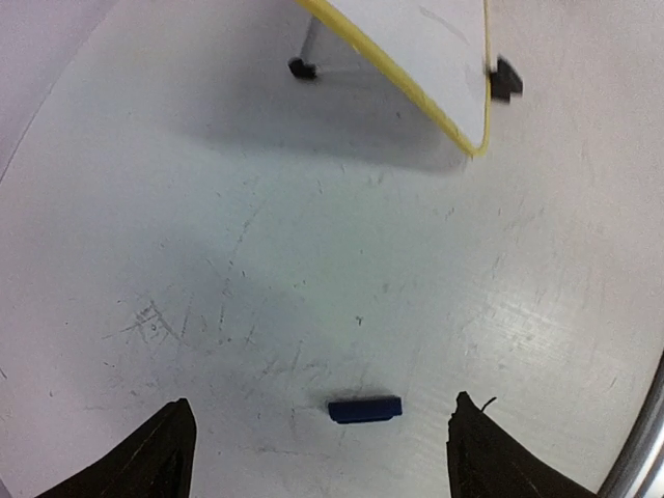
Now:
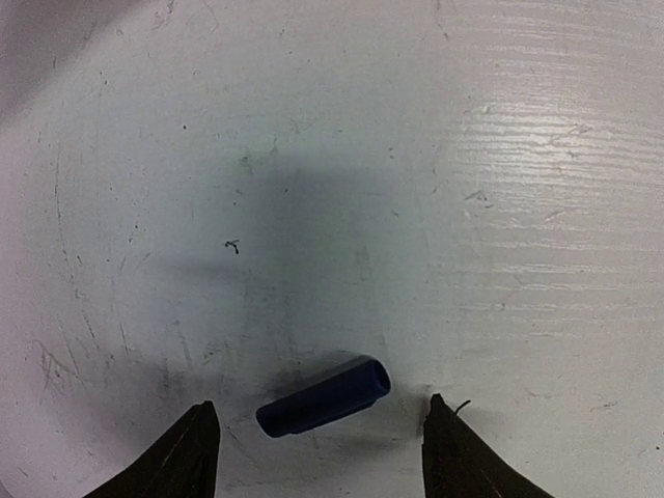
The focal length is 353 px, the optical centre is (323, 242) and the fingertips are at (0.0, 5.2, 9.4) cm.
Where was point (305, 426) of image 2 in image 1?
[347, 420]
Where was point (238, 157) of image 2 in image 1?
[382, 282]
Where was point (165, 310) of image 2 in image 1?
[296, 332]
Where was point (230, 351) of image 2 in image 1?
[326, 369]
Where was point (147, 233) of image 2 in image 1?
[309, 289]
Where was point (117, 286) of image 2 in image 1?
[267, 304]
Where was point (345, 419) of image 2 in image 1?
[369, 424]
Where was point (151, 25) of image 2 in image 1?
[364, 182]
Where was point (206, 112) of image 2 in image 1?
[376, 252]
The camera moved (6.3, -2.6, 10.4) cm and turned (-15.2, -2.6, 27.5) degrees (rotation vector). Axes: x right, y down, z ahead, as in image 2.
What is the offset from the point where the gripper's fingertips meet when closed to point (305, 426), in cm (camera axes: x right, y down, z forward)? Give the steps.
Match in image 1: (347, 420)
Lens distortion: large, but it has little effect on this depth
Corrected for the turn = (347, 420) rotated by (15.2, 2.6, -27.5) degrees = (413, 287)
Shift in y = 287 - 426 = -139 px
Pixels from centre = 287 - 242 = 45 px
Depth = (focal length * move down - pixels from centre * move ahead) / shift = (353 * (-2.6) - 45 * 10.4) / (-139) = (-917.8 - 468) / (-139) = -1385.8 / (-139) = 10.0 cm
Right of the camera ~ -0.5 cm
Down from the camera ~ 5.7 cm
From the fingertips = (right, down, depth) - fingertips = (-0.5, 5.7, 10.0) - (0.0, 5.2, 9.4) = (-0.5, 0.5, 0.6) cm
Between the fingers? yes
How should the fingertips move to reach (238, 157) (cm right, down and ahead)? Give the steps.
Match in image 1: (382, 282)
Lens distortion: small
Corrected for the turn = (382, 282) rotated by (15.2, 2.6, -27.5) degrees = (389, 155)
Shift in x = 389 - 238 = 151 px
Pixels from centre = 389 - 323 = 66 px
Depth = (focal length * move right - pixels from centre * move ahead) / shift = (353 * 6.3 - 66 * 10.4) / 151 = (2223.9 - 686.4) / 151 = 1537.5 / 151 = 10.2 cm
Right of the camera = (x - centre x) * depth / focal length = (238 - 323) * 10.2 / 353 = -2.5 cm
Down from the camera = (y - centre y) * depth / focal length = (157 - 242) * 10.2 / 353 = -2.5 cm
From the fingertips = (right, down, depth) - fingertips = (-2.5, -2.5, 10.2) - (0.0, 5.2, 9.4) = (-2.5, -7.7, 0.8) cm
Between the fingers? no
